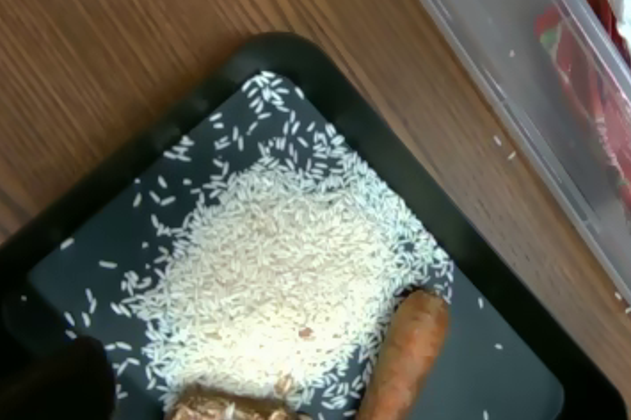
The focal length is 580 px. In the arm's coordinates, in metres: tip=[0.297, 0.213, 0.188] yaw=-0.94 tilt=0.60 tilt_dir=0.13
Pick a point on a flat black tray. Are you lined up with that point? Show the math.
Flat black tray: pixel (86, 244)
Spot straight below the gripper: (263, 257)
Gap right in the picture: about -0.077 m
Gap up in the picture: about 0.007 m
Picture right, in the arm's axes = (cos(yaw), sin(yaw)) = (cos(-0.94), sin(-0.94)) = (0.590, -0.808)
Picture up, in the arm's axes = (-sin(yaw), cos(yaw)) = (0.808, 0.590)
Move = gap right * picture right + gap up * picture up = -0.077 * (0.590, -0.808) + 0.007 * (0.808, 0.590) = (-0.040, 0.066) m
Goal = tip + move = (0.297, 0.213) + (-0.040, 0.066) = (0.257, 0.279) m
Length of the move = sqrt((-0.040)^2 + 0.066^2) = 0.077 m
Lined up (within 0.02 m)? 0.077 >= 0.02, so no
